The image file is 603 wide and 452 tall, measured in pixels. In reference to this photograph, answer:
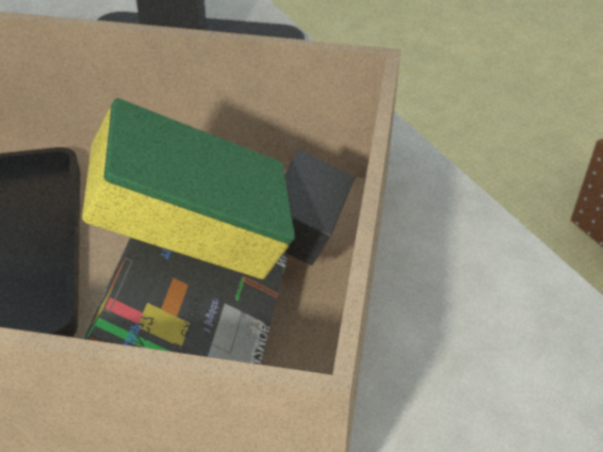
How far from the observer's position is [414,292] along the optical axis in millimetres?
561

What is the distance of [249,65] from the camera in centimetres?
59.1

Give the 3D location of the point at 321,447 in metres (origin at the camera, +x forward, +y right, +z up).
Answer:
(0.391, 0.010, -0.110)

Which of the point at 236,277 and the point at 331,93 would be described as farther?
the point at 331,93

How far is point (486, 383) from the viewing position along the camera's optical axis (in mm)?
505

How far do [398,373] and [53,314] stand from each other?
0.772 ft

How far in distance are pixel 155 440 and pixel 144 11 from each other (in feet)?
1.371

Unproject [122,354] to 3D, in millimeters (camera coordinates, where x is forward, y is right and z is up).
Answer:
(372, -84, -61)

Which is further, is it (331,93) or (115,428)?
(331,93)

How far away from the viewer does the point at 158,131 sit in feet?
1.469

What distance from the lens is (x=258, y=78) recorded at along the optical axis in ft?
1.961

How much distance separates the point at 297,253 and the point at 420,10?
240.3 centimetres

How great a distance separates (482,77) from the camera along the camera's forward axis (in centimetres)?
245.8

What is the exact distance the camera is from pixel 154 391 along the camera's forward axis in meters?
0.382

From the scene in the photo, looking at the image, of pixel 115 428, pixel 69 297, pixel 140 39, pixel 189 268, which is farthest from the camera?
pixel 140 39

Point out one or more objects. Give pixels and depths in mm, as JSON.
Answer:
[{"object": "block", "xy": [314, 203], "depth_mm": 503}]

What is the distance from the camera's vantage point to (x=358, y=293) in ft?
1.314

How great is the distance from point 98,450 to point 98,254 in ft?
0.607
